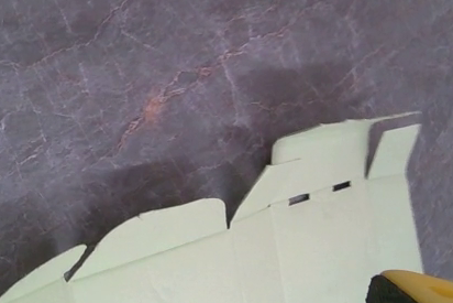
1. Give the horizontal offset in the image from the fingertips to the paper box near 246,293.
Right 4.1 centimetres.
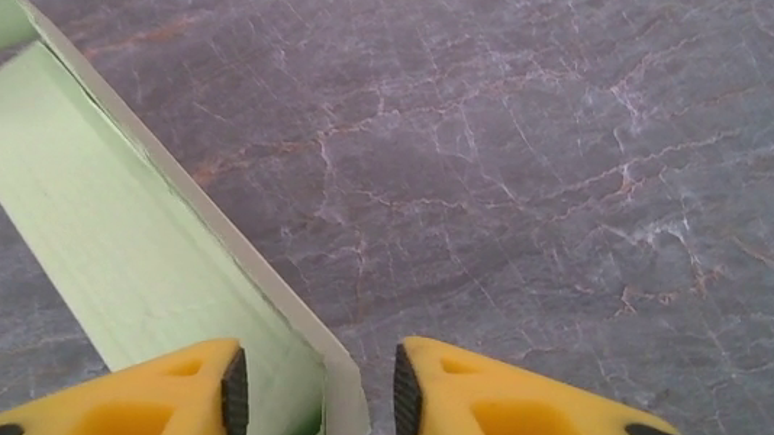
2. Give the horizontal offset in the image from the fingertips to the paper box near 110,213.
Left 5.7 centimetres.
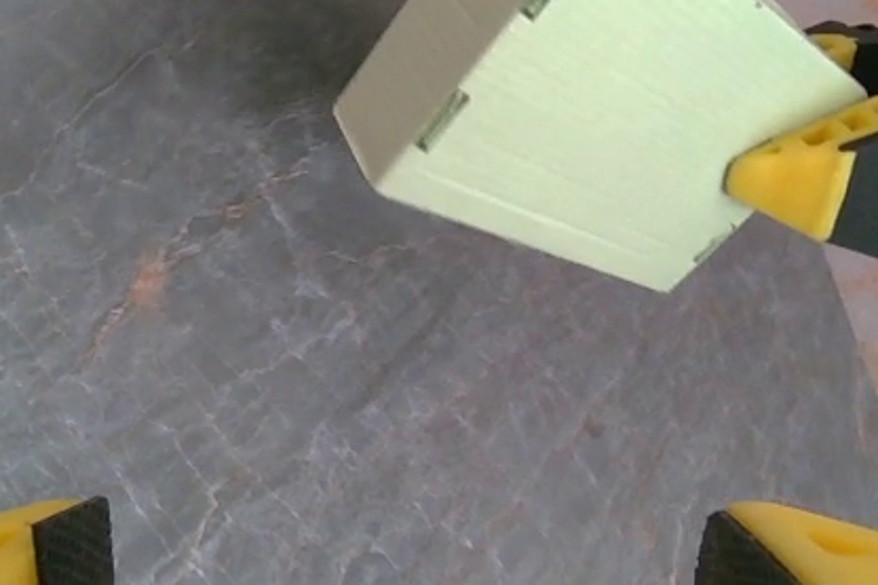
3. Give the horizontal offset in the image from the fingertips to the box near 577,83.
Right 4.6 centimetres.
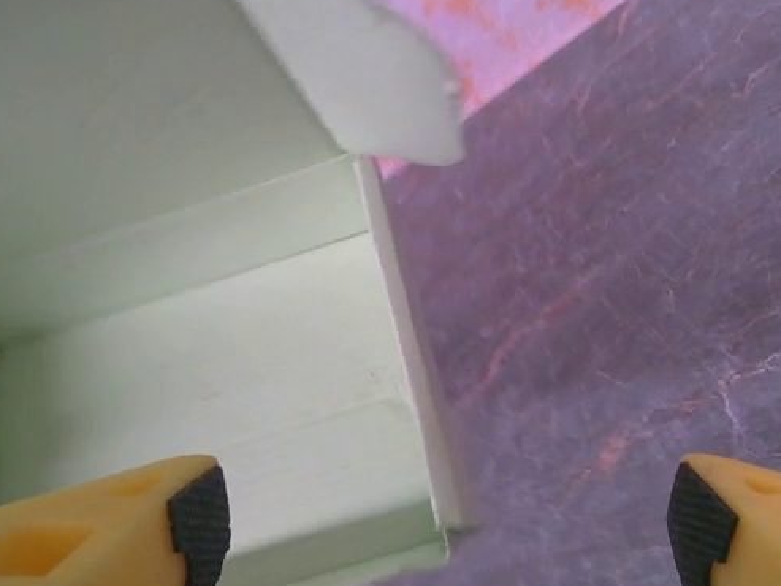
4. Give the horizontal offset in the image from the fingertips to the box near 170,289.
Left 9.5 centimetres.
